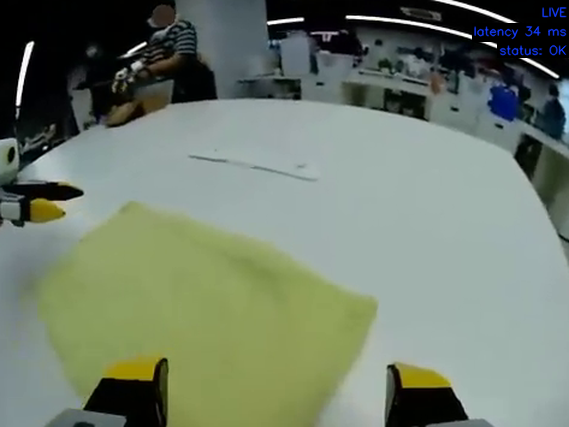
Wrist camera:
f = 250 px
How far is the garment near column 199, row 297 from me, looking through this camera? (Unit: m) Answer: 0.206 metres
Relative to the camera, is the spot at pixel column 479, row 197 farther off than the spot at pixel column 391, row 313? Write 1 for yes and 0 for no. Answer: 1
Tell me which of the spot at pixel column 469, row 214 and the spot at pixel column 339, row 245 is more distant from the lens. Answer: the spot at pixel column 469, row 214
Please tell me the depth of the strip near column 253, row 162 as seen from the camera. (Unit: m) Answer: 0.446 metres
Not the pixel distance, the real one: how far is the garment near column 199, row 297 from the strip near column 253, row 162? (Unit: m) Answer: 0.291 metres
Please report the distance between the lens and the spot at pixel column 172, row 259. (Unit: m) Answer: 0.247 metres
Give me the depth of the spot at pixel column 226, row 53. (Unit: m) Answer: 2.446 metres
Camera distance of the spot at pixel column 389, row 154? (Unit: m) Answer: 0.471 metres
